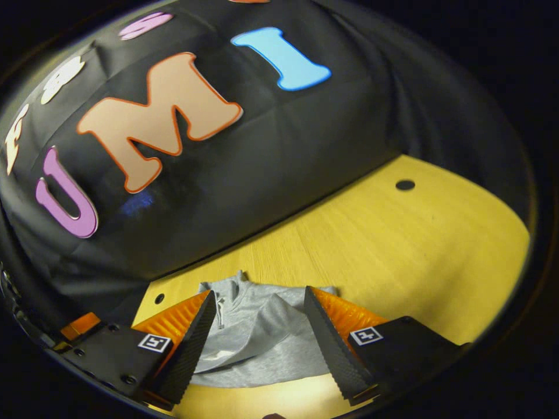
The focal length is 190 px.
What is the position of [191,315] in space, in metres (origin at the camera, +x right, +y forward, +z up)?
(-0.053, 0.089, -0.075)

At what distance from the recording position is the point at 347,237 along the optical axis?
1.304 feet

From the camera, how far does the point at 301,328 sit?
0.233 meters

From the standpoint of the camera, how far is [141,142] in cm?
30.6

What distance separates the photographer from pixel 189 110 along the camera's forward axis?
0.312m

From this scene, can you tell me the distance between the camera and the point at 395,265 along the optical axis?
0.915ft

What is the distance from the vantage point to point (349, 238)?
0.394m

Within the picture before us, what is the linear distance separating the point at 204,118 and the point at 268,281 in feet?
1.410

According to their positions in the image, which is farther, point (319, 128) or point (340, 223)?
point (340, 223)

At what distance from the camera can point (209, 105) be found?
0.318 metres

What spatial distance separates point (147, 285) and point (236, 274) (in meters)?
0.464

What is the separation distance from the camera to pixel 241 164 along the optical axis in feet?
1.288

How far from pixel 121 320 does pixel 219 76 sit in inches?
41.23

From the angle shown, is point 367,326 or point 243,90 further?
point 243,90

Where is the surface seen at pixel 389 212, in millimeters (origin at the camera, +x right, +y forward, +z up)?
(266, 394, -5)

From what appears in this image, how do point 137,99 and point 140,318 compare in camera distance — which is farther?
point 140,318

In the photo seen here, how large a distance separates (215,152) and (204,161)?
0.105 ft

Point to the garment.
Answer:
[260,334]
